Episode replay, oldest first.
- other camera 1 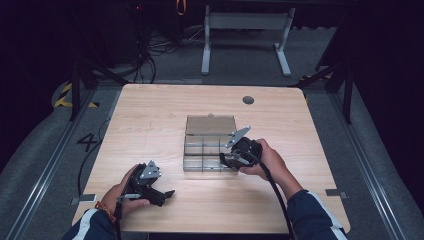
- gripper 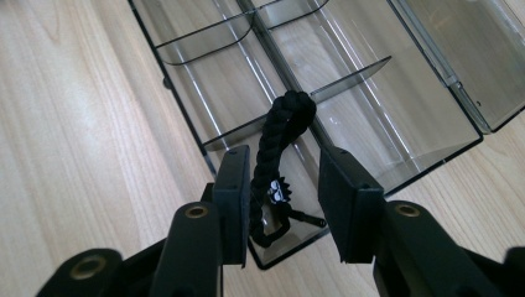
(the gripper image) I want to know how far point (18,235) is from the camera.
14.3 cm
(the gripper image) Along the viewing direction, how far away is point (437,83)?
18.9 cm
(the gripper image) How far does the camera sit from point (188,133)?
16.4 cm
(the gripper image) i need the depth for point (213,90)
17.0 cm
